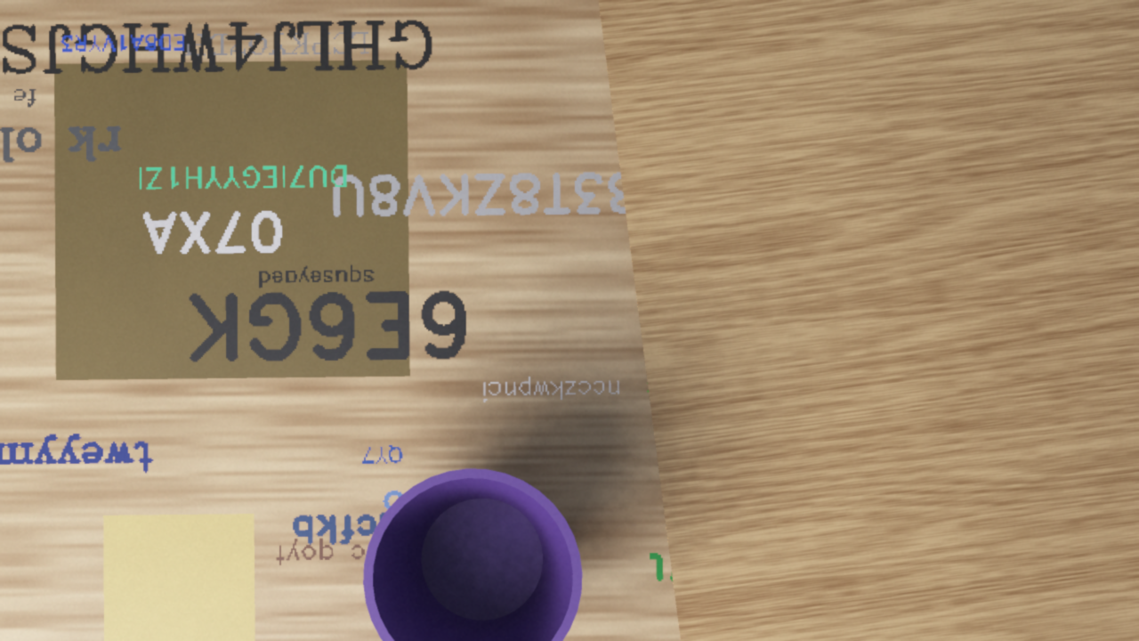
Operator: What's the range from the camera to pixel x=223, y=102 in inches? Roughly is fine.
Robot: 31
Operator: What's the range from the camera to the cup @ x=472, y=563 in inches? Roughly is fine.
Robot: 31
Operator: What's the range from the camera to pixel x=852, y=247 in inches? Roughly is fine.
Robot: 31
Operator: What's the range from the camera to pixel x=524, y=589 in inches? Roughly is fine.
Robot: 31
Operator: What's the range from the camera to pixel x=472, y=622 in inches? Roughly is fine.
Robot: 30
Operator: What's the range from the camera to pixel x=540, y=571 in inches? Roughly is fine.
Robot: 31
